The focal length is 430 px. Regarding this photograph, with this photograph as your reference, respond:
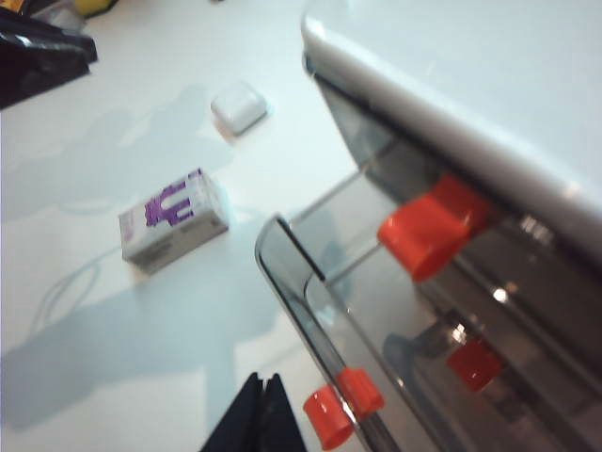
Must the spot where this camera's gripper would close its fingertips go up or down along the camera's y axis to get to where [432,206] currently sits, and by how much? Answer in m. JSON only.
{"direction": "up", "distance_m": 0.041}

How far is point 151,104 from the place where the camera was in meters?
0.491

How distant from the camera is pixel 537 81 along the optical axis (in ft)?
0.254

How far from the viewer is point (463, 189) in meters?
0.090

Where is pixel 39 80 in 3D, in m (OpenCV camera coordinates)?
(-0.122, -0.065, 0.195)

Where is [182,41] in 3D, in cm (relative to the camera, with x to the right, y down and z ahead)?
(-16.0, -23.7, 55.8)

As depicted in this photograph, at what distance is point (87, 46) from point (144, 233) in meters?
0.140

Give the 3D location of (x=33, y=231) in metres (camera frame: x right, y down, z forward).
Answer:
(-0.274, 0.007, 0.431)

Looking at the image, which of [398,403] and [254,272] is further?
[254,272]

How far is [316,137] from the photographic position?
0.345 meters

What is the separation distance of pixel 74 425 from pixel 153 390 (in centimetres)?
6.0

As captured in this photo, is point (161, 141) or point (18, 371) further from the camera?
point (161, 141)

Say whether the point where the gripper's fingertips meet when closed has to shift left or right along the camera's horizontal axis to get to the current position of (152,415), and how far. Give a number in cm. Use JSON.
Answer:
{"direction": "left", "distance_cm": 8.3}

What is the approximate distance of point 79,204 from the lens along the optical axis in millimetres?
427

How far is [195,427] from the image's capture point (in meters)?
0.242

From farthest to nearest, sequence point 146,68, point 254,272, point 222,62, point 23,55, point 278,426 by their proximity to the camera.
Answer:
point 146,68 > point 222,62 > point 254,272 > point 23,55 > point 278,426

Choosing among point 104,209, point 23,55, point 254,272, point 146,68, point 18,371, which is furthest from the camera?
point 146,68

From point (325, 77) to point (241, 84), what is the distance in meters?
0.301

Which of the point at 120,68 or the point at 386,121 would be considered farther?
the point at 120,68

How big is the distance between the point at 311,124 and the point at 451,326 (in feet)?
0.670

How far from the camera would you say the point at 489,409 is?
0.630 ft

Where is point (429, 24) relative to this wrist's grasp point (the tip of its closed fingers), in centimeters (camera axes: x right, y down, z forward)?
(3.7, -8.3, 0.2)

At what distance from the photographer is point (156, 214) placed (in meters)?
0.316

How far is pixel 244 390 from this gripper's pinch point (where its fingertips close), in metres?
0.008

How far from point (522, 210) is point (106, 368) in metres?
0.295

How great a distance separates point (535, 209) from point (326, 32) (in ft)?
0.234

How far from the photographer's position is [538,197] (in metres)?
0.069
